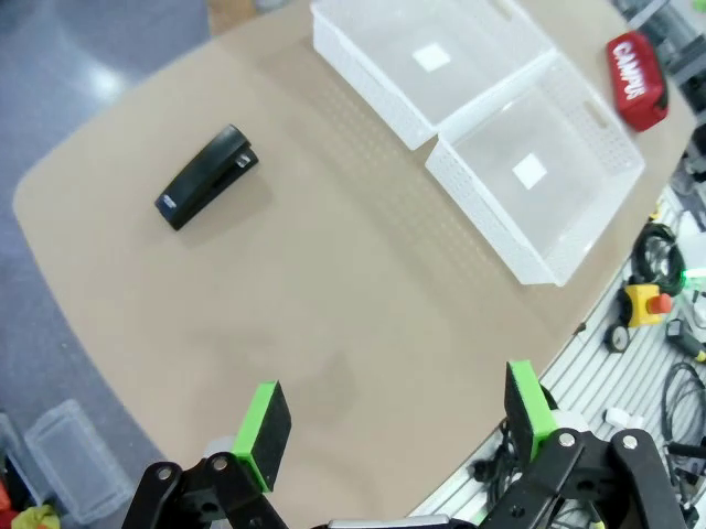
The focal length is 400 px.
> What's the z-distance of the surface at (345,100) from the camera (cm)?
46.3 centimeters
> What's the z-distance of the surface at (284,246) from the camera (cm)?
42.0 centimeters
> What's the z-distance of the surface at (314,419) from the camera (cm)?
39.5 centimeters
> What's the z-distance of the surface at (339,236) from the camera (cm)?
43.4 centimeters
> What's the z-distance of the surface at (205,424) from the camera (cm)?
37.2 centimeters
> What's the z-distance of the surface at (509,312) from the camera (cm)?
46.0 centimeters
